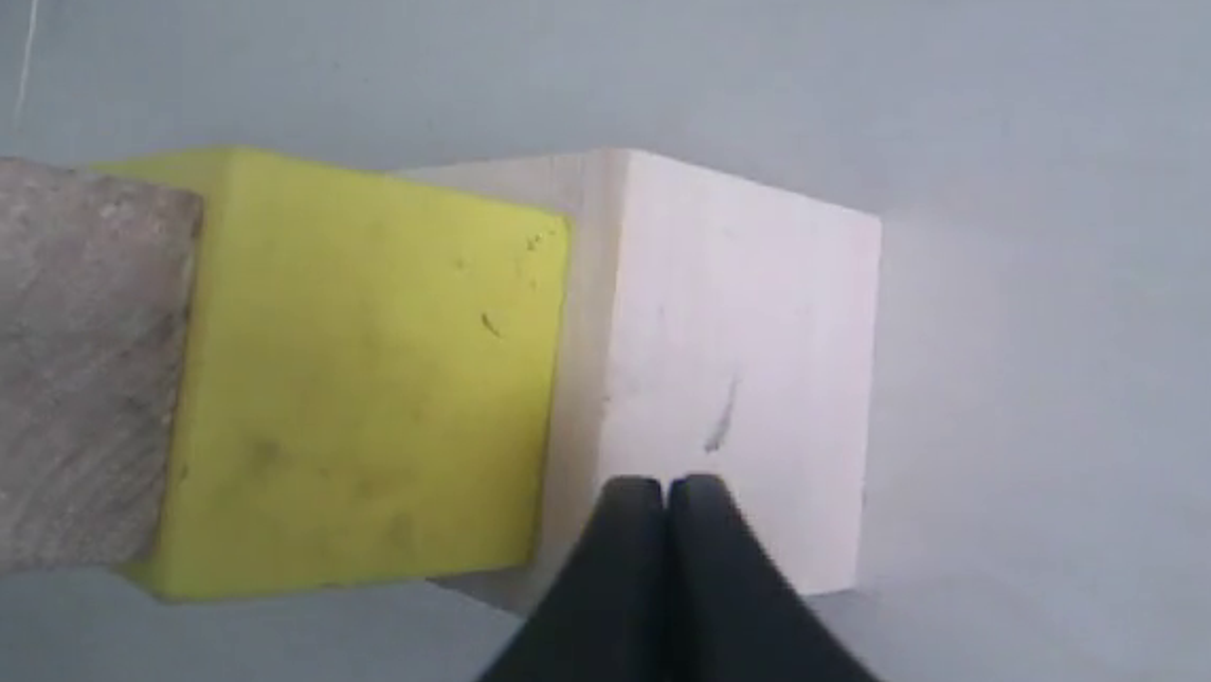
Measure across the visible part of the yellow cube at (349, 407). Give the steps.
Real size: about 5.8 cm
Edges: (334, 167), (360, 582)
Apparent size = sqrt((360 - 334)^2 + (582 - 167)^2) = 416 px
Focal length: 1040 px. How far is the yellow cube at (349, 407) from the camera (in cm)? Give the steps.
Depth = focal length * real size / apparent size = 1040 * 5.8 / 416 = 14.5 cm
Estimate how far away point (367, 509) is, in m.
0.147
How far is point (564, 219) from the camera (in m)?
0.175
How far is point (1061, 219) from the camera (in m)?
0.195
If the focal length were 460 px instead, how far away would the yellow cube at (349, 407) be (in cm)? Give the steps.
Depth = focal length * real size / apparent size = 460 * 5.8 / 416 = 6.4 cm
